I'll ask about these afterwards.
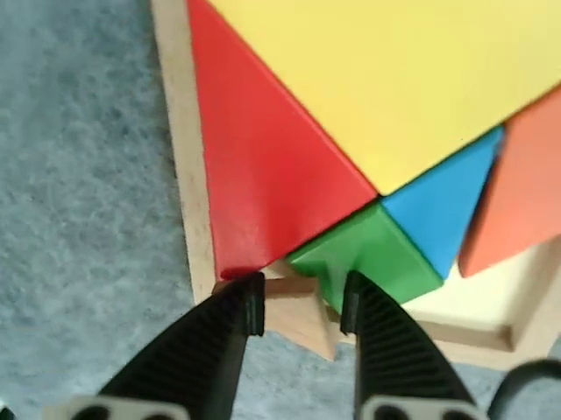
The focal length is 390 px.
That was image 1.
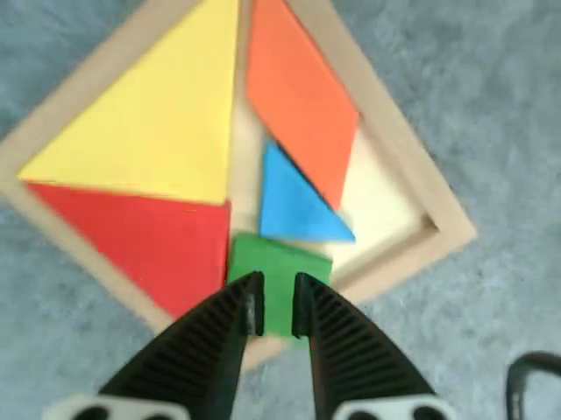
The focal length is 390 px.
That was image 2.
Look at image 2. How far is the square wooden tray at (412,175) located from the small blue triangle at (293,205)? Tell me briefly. Somewhere around 4.0 centimeters.
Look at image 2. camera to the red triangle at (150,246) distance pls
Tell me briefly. Close to 14.1 centimeters.
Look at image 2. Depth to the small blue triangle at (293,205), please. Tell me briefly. Depth: 13.3 centimeters.
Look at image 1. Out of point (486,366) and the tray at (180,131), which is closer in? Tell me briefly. The tray at (180,131) is closer to the camera.
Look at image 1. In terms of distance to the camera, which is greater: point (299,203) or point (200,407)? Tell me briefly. That would be point (299,203).
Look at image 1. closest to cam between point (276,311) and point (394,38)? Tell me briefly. The closer one is point (394,38).
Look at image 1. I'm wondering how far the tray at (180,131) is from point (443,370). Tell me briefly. Just about 8.8 centimeters.
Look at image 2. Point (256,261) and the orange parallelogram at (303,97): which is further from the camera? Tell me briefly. It's point (256,261).
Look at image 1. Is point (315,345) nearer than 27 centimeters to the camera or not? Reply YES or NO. YES
